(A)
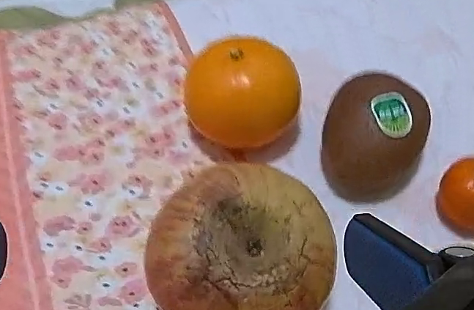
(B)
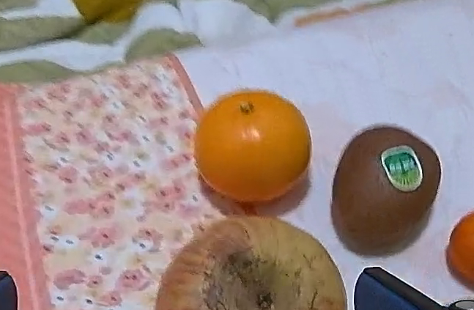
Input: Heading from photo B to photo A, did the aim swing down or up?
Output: down
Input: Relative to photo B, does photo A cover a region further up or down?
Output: down
